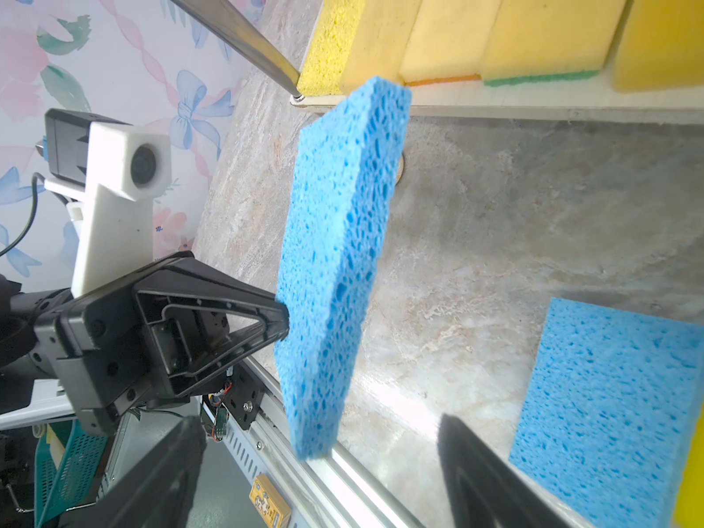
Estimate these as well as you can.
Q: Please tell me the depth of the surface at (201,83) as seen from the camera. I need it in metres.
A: approx. 0.595 m
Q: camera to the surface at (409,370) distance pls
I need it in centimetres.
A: approx. 30.5 cm
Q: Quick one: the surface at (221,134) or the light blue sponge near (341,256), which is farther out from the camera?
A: the surface at (221,134)
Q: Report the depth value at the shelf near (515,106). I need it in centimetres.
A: approx. 22.9 cm
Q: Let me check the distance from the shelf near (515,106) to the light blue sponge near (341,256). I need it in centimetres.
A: approx. 19.9 cm
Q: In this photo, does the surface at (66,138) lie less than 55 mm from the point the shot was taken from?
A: nope
